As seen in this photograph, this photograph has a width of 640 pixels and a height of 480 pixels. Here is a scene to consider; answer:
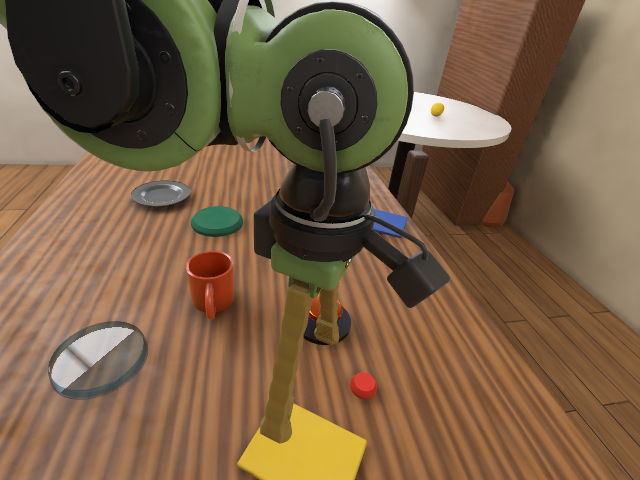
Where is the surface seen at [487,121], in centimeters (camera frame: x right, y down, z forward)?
(89.1, -63.1, 187.3)

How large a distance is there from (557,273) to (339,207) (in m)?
2.370

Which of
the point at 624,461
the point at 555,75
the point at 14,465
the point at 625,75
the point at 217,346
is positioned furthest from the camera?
the point at 555,75

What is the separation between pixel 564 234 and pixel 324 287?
2378 mm

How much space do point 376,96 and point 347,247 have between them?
0.298 ft

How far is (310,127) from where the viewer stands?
162 mm

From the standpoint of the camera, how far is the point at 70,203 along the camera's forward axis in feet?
2.559

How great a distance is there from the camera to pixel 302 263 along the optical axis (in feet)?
0.738

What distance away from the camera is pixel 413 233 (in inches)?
32.06

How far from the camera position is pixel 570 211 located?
2061mm

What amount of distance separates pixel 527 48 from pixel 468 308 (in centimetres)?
183.6

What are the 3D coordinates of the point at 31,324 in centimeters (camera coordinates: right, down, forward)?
(-41.6, 12.2, 50.7)

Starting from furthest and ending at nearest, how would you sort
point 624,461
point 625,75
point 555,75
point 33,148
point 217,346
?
point 33,148
point 555,75
point 625,75
point 624,461
point 217,346

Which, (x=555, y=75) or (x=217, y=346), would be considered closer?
(x=217, y=346)

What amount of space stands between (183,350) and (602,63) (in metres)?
2.412

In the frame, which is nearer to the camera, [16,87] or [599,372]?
[599,372]

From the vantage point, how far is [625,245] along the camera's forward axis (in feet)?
5.821

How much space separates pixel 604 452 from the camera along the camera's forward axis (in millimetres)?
1228

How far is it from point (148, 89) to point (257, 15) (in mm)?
64

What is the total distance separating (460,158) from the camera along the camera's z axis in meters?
2.343

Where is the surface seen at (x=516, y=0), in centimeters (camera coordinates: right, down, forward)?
(102.4, -124.8, 183.3)

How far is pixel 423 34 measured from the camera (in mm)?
2642
